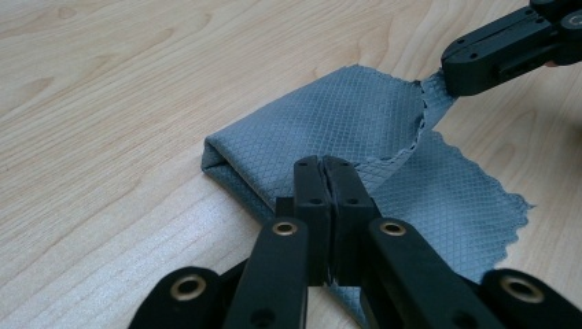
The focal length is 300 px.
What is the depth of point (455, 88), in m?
0.14
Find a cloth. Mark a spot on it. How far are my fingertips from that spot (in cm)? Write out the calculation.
Where the fingertips would meet: pixel (316, 184), depth: about 11.4 cm
Cloth: pixel (360, 117), depth: about 16.1 cm
Forward = object depth - fingertip depth = 16.1 - 11.4 = 4.7 cm
Right of the fingertips: about 2.8 cm
Down from the fingertips: about -3.3 cm
Distance = sqrt(forward^2 + right^2 + down^2) = sqrt(4.7^2 + 2.8^2 + (-3.3)^2) = 6.4 cm
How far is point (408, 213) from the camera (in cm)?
15.1
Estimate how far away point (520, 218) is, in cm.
16.2
